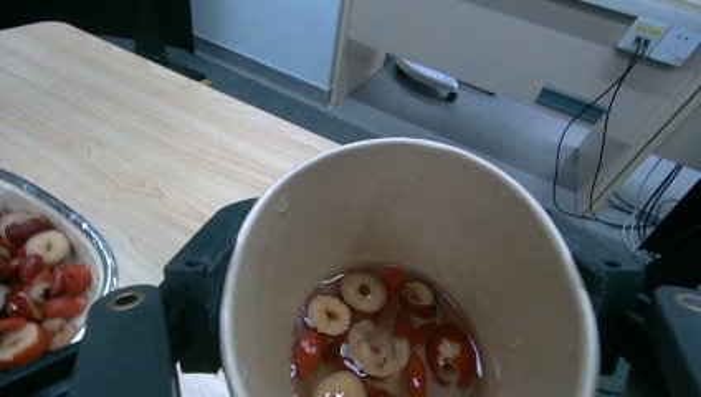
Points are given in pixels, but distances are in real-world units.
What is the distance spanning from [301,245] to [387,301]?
0.122ft

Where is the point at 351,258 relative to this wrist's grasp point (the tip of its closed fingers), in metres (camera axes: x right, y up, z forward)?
(-0.008, -0.011, 0.005)

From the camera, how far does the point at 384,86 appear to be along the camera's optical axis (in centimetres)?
189.7

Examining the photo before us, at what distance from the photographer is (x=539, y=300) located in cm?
7.7

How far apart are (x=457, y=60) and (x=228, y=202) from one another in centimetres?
122.2

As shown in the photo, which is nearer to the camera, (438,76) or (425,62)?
(425,62)

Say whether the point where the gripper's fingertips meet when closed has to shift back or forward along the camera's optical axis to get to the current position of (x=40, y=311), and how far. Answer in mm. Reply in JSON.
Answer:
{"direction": "forward", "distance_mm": 29}

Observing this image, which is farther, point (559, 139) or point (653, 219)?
point (559, 139)

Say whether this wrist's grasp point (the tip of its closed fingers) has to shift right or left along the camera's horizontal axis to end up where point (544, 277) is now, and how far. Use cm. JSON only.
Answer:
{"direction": "right", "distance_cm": 3.2}

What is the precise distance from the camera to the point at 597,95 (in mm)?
1169

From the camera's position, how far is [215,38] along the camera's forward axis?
1773 mm

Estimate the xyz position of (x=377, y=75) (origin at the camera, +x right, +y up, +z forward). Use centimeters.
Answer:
(16.0, 68.5, 197.6)

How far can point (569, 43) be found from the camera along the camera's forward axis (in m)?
1.127

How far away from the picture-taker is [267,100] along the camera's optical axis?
161.8 cm

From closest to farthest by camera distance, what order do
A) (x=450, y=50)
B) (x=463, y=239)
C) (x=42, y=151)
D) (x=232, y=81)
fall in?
(x=463, y=239)
(x=42, y=151)
(x=450, y=50)
(x=232, y=81)

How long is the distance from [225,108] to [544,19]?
111.3 cm

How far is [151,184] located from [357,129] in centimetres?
127.8

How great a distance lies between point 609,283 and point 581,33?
1341mm

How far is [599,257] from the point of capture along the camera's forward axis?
0.068 metres

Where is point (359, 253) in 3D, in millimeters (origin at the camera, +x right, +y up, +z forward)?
(4, -18, 117)

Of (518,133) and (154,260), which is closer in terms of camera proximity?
(154,260)

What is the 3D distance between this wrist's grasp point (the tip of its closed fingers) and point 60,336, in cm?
13.3

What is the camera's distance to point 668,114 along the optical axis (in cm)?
110.9

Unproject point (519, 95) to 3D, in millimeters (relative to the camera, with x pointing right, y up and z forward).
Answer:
(618, 377, 1289)

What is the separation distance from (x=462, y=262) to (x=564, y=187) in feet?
5.496

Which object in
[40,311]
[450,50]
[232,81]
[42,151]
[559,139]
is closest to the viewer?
[40,311]

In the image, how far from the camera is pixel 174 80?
0.494 m
